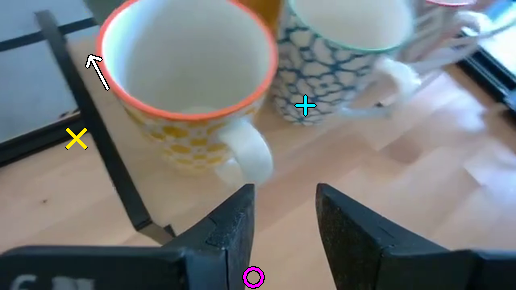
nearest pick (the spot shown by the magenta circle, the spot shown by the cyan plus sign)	The spot shown by the cyan plus sign
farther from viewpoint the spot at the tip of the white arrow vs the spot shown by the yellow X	The spot shown by the yellow X
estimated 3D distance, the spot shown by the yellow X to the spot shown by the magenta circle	0.301 meters
